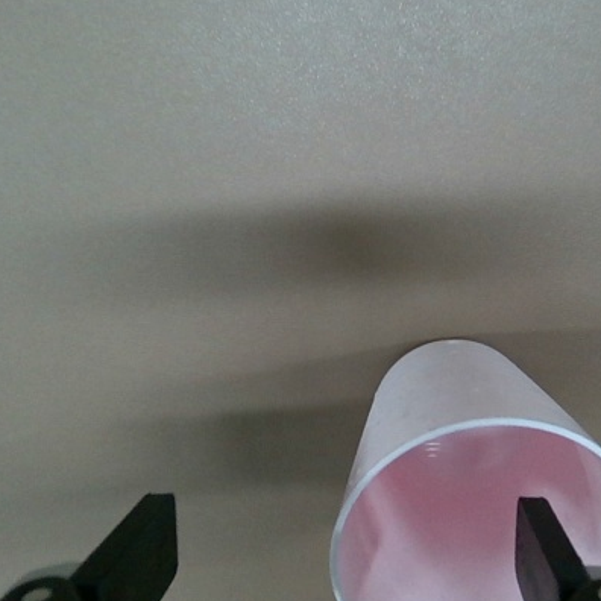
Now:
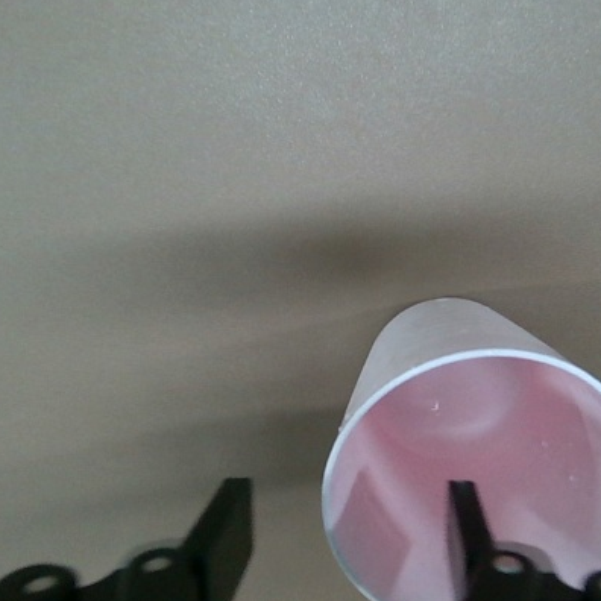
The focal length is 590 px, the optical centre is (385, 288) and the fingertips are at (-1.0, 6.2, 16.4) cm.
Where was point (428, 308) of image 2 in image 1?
[438, 353]
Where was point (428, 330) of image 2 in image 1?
[440, 383]
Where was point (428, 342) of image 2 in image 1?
[441, 399]
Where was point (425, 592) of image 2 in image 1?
out of view
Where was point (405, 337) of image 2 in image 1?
[417, 389]
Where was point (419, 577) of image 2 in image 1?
out of view
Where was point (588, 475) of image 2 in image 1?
[587, 532]
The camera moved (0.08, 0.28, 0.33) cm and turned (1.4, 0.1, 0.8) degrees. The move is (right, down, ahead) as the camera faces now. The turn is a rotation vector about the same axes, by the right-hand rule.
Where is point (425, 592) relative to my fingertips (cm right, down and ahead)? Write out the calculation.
In image 1: out of view, so can't triangulate
Depth by eye ~ 14.9 cm
Right of the camera = (x - centre x) * depth / focal length = (425 - 385) * 14.9 / 590 = 1.0 cm
Down from the camera = (y - centre y) * depth / focal length = (592 - 288) * 14.9 / 590 = 7.7 cm
Offset = (right, down, depth) - fingertips = (1.0, 7.7, 14.9) - (-1.0, 6.2, 16.4) = (2.0, 1.5, -1.5) cm
Would the fingertips close on that exact spot? maybe
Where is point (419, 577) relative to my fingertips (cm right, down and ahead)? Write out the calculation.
In image 1: out of view, so can't triangulate
Depth by eye ~ 15.3 cm
Right of the camera = (x - centre x) * depth / focal length = (419 - 385) * 15.3 / 590 = 0.9 cm
Down from the camera = (y - centre y) * depth / focal length = (577 - 288) * 15.3 / 590 = 7.5 cm
Offset = (right, down, depth) - fingertips = (0.9, 7.5, 15.3) - (-1.0, 6.2, 16.4) = (1.9, 1.3, -1.1) cm
Would the fingertips close on that exact spot? maybe
